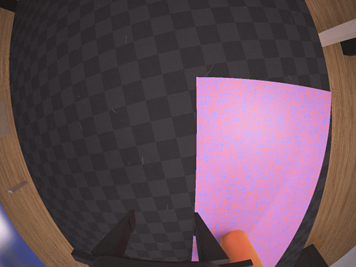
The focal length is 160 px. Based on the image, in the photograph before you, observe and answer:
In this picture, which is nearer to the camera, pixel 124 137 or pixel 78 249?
pixel 124 137

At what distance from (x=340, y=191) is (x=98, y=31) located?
253.1cm

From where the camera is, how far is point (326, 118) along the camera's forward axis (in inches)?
7.38

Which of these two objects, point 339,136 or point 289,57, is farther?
point 339,136

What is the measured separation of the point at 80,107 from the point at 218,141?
0.211 metres

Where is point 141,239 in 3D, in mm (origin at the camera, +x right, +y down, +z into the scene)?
(-73, 210, 256)

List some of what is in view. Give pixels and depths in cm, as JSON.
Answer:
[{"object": "cup", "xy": [240, 247], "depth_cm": 19.3}]

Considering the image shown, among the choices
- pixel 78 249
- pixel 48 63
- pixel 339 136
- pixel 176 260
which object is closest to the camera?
pixel 48 63

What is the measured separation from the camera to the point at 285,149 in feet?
0.668

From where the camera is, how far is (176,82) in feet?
0.634

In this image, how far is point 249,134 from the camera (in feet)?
0.663

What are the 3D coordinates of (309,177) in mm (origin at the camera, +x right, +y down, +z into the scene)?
(245, 81, 211)

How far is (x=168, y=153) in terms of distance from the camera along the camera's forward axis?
8.42 inches

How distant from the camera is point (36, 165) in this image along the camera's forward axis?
9.38 inches

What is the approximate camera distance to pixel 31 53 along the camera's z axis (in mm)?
188

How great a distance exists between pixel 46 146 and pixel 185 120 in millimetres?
268

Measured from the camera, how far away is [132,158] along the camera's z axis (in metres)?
0.218

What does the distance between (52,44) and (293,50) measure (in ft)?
1.318
